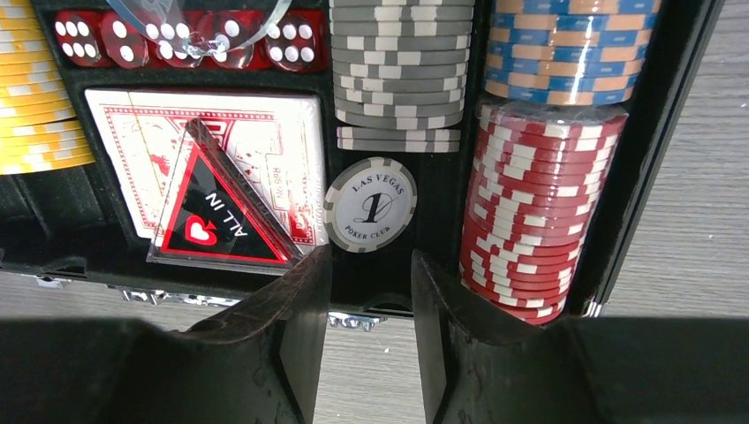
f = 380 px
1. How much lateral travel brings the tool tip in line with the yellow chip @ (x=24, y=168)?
4.9 in to the left
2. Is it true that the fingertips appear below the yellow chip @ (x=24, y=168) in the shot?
yes
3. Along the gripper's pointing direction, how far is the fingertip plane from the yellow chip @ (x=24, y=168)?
approx. 0.7 in
